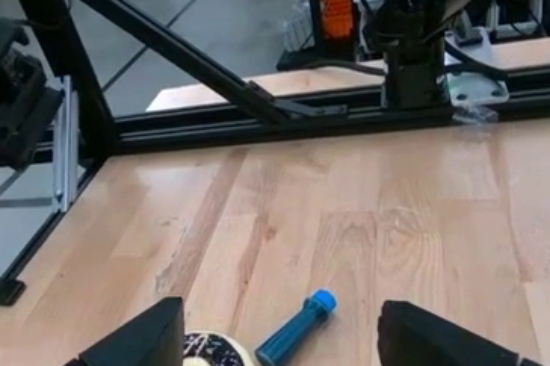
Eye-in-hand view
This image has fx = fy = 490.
1. Determine the axial distance between the fingertips and the blue marker. (Unit: cm)
About 16.0 cm
2. how far up or down should you move the gripper, in its own frame, to line up on the blue marker? (Unit: cm)
11.9 cm down
